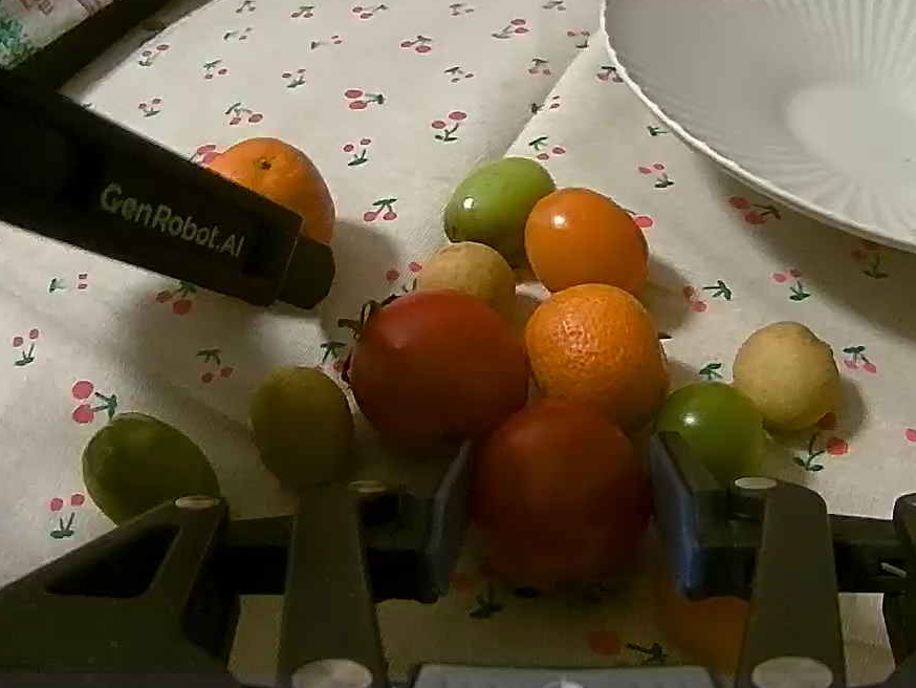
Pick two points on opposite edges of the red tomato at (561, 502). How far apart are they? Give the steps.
Physical size ≈ 3.3 cm
Opposite edges: (561, 400), (561, 582)
Apparent size = 582 − 400 = 182 px
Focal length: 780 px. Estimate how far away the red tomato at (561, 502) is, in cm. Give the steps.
Depth = focal length × physical size / apparent size = 780 × 3.3 / 182 = 14.1 cm
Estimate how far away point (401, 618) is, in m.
0.153
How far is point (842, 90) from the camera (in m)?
0.300
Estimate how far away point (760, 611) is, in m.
0.067
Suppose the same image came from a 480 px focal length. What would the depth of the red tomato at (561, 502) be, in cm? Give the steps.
Depth = focal length × physical size / apparent size = 480 × 3.3 / 182 = 8.7 cm
